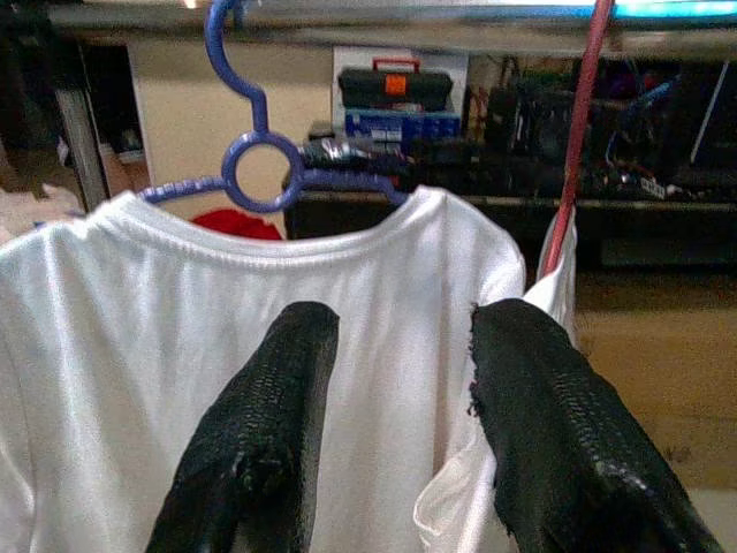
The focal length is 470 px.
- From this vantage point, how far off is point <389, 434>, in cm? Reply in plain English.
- In this image, the depth of point <389, 434> is roughly 36.1 centimeters.
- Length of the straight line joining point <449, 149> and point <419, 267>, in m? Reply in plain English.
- The vector from point <449, 149> to point <419, 267> has a length of 0.746 meters.
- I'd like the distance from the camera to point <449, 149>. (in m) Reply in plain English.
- From where the picture was taken, point <449, 149> is about 1.010 meters away.
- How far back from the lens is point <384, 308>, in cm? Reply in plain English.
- The camera is separated from point <384, 308> by 33.1 centimeters.
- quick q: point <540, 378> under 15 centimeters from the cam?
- yes
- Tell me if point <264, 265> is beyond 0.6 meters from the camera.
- no
